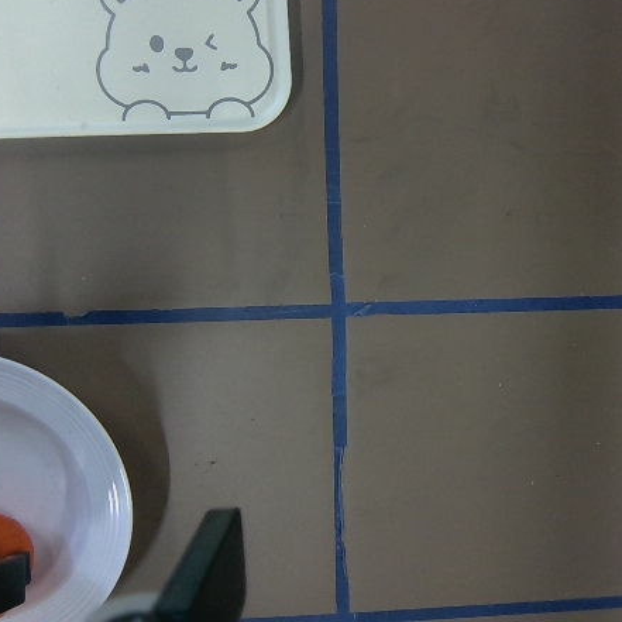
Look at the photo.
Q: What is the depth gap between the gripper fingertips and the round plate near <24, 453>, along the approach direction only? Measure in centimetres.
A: approx. 29.3 centimetres
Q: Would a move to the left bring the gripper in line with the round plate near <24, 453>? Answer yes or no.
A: yes
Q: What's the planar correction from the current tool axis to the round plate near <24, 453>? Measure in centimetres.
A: left by 27.1 centimetres, down by 9.6 centimetres
